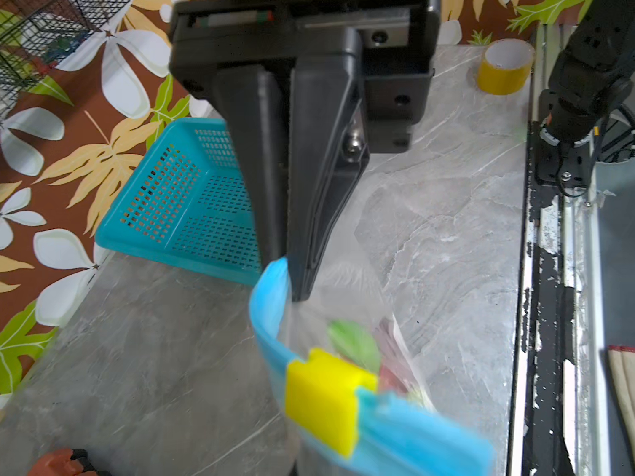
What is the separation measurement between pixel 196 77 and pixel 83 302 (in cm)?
61.6

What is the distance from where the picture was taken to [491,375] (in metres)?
0.34

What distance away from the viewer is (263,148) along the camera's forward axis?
9.9cm

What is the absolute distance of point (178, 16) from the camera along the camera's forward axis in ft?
0.36

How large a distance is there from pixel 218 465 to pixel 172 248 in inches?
13.48

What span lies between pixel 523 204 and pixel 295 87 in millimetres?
466

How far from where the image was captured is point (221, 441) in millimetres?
391

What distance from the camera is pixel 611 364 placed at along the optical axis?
30.1 centimetres

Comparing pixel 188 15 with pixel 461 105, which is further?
pixel 461 105

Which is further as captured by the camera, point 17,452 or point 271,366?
point 17,452

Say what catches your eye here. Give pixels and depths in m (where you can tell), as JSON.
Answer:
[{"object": "blue zip strip", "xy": [271, 313]}, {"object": "yellow slider", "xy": [328, 399], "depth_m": 0.063}]

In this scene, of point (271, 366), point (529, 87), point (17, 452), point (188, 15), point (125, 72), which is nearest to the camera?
point (271, 366)

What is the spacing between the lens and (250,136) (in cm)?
9.9

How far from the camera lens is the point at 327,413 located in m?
0.06

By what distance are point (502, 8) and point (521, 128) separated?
0.972ft

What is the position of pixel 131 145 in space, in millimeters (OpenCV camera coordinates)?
(-389, -184, 622)

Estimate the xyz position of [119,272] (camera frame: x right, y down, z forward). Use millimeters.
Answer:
(-377, 61, 571)

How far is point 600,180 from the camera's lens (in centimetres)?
40.3
